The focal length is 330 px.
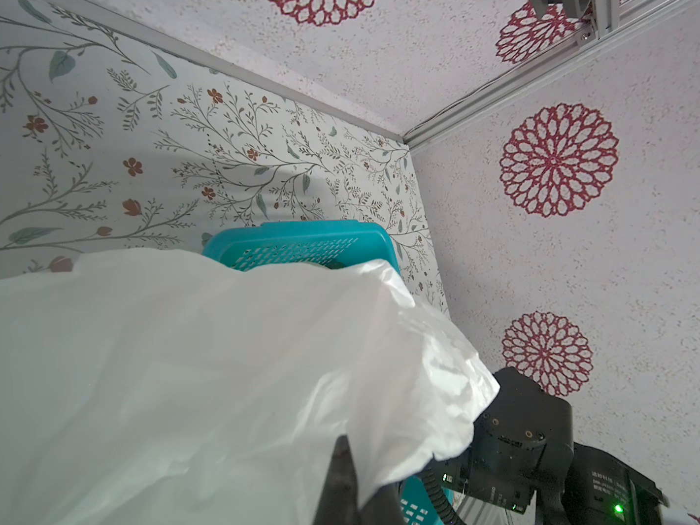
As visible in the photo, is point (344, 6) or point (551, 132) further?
point (551, 132)

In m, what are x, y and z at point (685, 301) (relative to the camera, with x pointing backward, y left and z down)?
(-0.537, -0.571, 0.063)

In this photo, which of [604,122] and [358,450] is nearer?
[358,450]

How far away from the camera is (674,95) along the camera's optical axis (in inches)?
21.02

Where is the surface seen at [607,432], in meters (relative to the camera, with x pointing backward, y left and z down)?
(-0.622, -0.504, 0.310)

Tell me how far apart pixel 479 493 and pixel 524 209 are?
588mm

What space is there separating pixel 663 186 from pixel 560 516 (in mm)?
578

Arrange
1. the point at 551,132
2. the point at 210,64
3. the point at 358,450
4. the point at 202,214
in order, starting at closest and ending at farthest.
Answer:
the point at 358,450 < the point at 202,214 < the point at 210,64 < the point at 551,132

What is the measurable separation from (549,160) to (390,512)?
76.0 centimetres

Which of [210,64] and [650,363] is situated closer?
[210,64]

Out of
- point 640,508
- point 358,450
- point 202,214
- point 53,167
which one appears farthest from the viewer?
point 202,214

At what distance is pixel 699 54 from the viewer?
0.513 meters

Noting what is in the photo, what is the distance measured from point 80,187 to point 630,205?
79.5 centimetres

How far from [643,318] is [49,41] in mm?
884

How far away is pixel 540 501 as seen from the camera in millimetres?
245

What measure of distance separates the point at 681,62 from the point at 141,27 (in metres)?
0.794

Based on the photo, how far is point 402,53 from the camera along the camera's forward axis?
21.83 inches

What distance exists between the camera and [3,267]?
0.250 meters

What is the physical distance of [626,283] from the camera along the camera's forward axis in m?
0.589

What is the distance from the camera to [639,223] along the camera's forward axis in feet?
1.879

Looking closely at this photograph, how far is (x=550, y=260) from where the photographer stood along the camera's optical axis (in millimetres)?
674

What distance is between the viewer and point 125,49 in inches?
13.70

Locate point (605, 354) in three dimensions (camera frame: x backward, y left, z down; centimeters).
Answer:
(-61.7, -49.4, 16.8)
